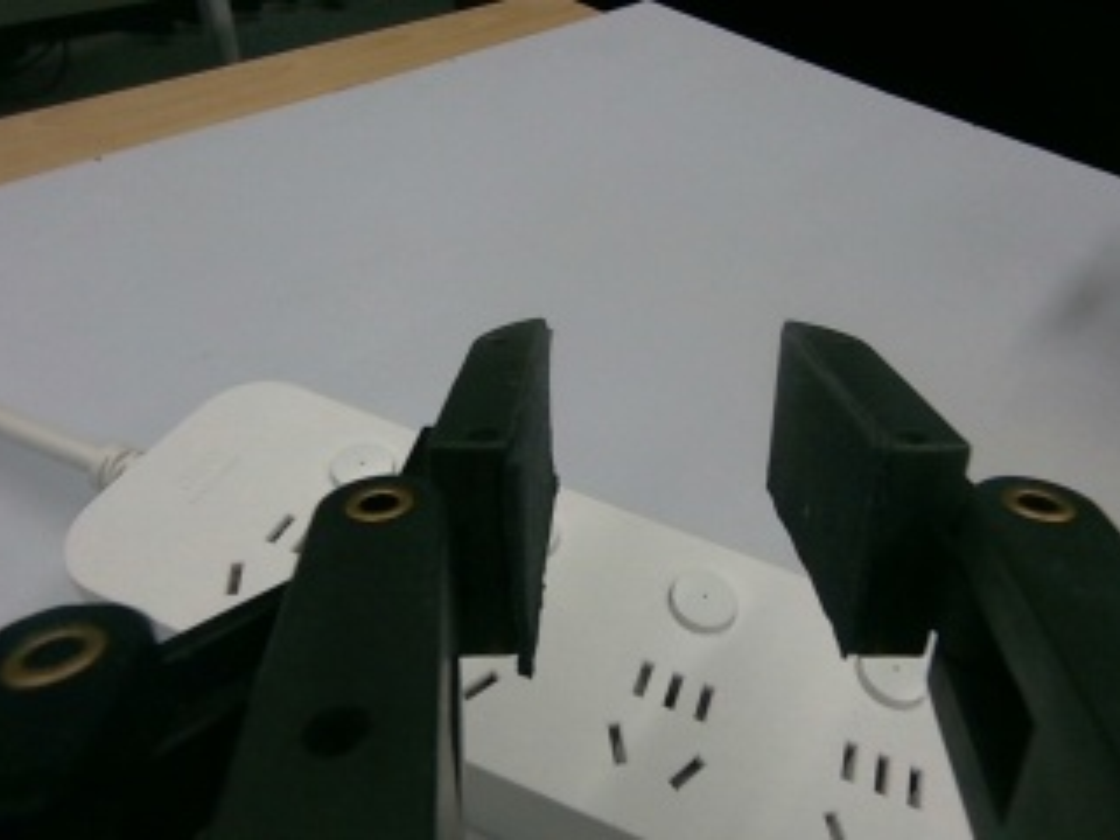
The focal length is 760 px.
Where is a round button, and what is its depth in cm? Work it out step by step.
Location: (701, 596)
Opposite edges: (670, 602), (736, 602)
Apparent size = 736 - 670 = 66 px
Real size ≈ 1.5 cm
Depth = focal length × real size / apparent size = 760 × 1.5 / 66 = 17.3 cm
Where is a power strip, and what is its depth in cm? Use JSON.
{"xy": [698, 726], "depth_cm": 14.8}
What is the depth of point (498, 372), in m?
0.094
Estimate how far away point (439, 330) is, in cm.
27.1
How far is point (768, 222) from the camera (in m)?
0.356
